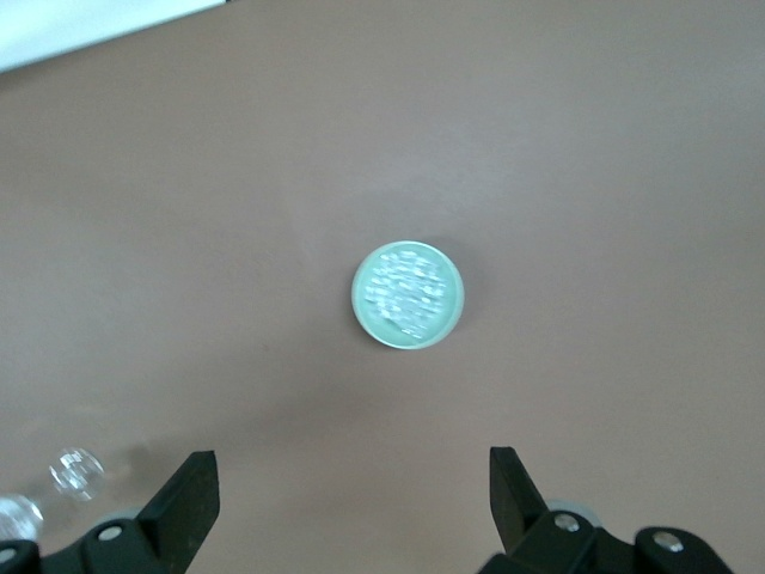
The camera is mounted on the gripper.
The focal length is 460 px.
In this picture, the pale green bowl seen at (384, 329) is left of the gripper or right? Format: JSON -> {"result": "right"}
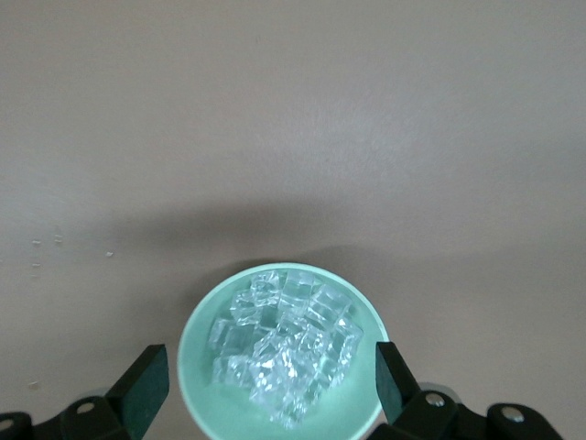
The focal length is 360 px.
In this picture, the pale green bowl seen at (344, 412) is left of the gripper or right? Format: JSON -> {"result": "right"}
